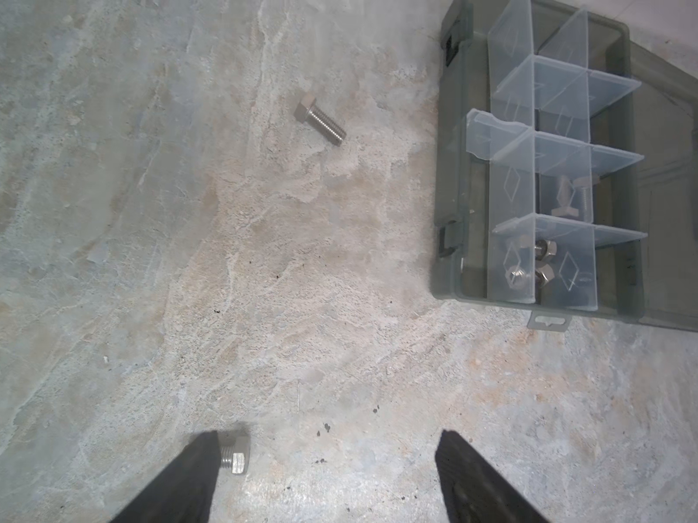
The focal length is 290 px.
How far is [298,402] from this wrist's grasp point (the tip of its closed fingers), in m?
0.169

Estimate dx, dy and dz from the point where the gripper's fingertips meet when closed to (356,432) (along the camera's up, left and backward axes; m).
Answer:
(-0.086, -0.013, -0.162)

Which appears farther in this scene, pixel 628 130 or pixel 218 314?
pixel 628 130

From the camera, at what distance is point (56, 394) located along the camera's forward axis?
20.3cm

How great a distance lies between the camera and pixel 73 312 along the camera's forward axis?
0.215 meters

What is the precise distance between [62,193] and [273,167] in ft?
0.565

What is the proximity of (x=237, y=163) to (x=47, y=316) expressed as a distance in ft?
0.617

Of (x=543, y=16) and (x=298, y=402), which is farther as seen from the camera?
(x=543, y=16)

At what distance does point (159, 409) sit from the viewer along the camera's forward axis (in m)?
0.219

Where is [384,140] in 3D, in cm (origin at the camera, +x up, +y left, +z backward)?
(11.4, -3.5, -31.0)

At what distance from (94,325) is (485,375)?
34.9 centimetres

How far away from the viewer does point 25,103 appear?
0.761 ft

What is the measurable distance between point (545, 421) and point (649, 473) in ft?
0.448

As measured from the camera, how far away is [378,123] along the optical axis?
0.311 metres

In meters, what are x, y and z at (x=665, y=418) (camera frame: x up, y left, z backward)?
(-0.162, -0.348, -0.339)

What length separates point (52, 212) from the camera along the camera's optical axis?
223mm

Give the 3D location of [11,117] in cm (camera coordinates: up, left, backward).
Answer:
(11.0, 27.6, -22.7)

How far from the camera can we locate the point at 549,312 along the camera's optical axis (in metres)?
0.272

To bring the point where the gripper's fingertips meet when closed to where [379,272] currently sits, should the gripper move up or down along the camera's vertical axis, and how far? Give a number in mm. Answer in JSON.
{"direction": "up", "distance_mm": 45}

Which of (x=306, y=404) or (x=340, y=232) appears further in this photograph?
(x=340, y=232)

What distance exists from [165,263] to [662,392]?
1.746 feet

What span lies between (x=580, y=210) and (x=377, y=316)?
0.240 metres

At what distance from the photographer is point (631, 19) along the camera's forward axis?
0.448m

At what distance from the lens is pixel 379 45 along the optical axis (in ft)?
1.070

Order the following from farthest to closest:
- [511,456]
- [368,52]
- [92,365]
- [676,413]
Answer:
[676,413] → [368,52] → [511,456] → [92,365]

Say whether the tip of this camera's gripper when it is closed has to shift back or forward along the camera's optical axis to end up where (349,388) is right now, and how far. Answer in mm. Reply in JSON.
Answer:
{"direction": "forward", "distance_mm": 167}

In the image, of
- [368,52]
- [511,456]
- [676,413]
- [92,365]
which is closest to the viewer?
[92,365]
